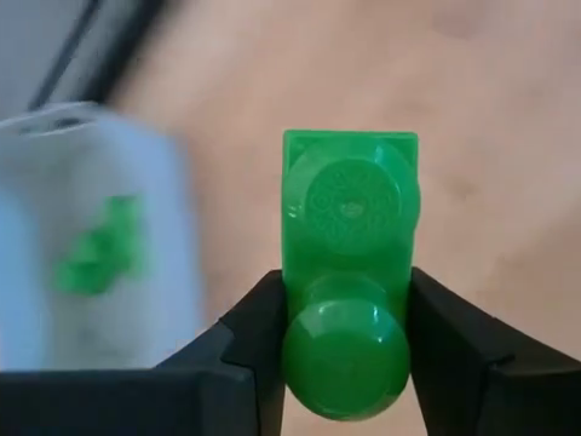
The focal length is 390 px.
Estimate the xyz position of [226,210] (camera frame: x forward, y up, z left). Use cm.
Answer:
(29.3, 0.6, 4.6)

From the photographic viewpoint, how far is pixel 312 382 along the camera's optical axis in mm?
78

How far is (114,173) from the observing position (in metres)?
0.34

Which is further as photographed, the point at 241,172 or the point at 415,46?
the point at 241,172

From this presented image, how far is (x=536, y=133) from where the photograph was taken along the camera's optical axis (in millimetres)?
207

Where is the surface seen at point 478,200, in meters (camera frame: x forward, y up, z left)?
(0.221, 0.010, -0.109)

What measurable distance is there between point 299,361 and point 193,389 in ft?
0.15

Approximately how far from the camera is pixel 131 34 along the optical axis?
0.30 metres

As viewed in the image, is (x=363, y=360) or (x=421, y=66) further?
(x=421, y=66)

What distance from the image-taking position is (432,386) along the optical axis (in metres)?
0.08

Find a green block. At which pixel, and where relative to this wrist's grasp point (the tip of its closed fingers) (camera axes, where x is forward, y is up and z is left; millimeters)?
(350, 281), offset (-23, 6, 4)

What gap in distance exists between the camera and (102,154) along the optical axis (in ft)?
1.13

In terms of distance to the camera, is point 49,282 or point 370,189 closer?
point 370,189

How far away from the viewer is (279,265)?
27.8cm

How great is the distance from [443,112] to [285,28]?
0.12 meters

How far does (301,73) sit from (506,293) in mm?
188

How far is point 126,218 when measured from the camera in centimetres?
29.7

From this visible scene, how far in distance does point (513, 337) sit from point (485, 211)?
17.5 centimetres
